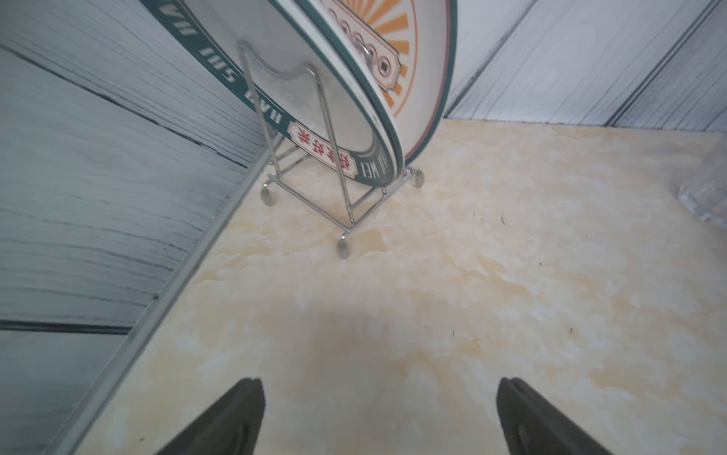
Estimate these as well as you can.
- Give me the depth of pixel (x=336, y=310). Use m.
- Approximately 0.201 metres.
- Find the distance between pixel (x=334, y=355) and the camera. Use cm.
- About 18.2 centimetres.
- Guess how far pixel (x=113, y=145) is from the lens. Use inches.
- About 8.6 inches from the camera.
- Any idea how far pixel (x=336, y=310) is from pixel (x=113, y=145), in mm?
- approx 235 millimetres
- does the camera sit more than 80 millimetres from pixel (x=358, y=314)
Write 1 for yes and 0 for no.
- 1
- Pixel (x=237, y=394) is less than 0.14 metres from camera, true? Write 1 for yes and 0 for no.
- 1
